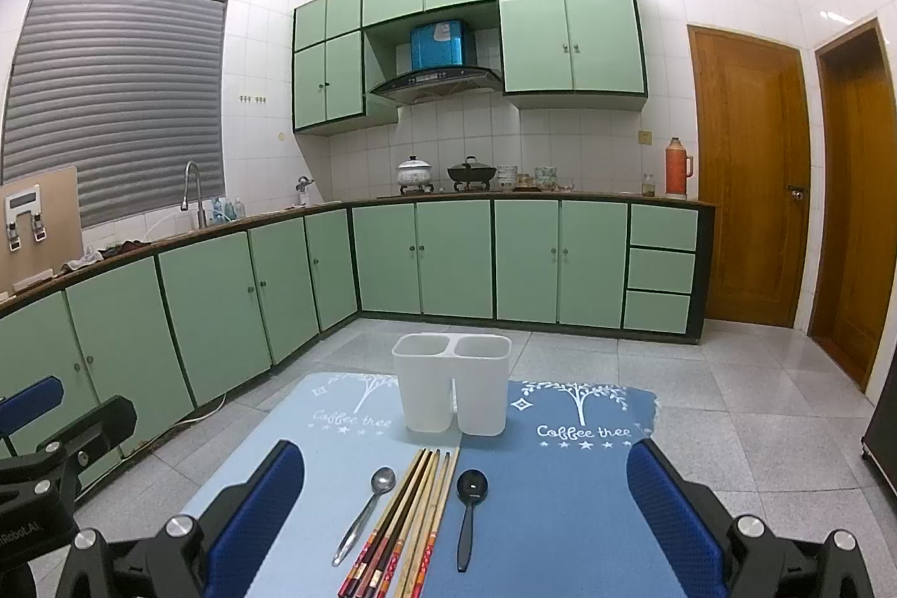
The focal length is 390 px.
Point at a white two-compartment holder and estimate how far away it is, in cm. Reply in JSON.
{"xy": [438, 365], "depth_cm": 48.8}
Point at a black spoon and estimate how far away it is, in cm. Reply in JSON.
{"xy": [473, 484], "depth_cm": 42.1}
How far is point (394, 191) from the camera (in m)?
2.734
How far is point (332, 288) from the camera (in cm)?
227.2
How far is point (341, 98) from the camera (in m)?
2.147
